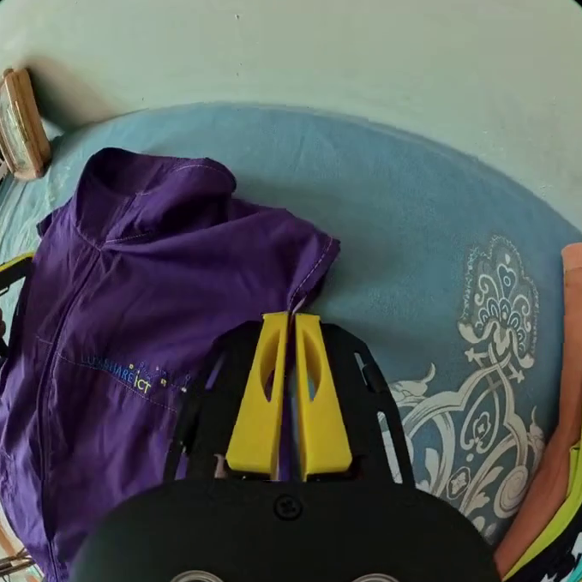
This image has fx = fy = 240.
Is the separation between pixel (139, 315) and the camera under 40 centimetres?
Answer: yes
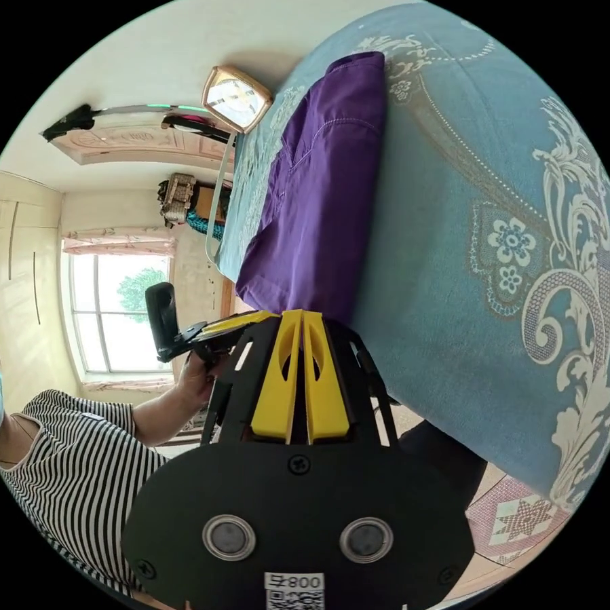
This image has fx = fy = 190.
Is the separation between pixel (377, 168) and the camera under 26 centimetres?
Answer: yes
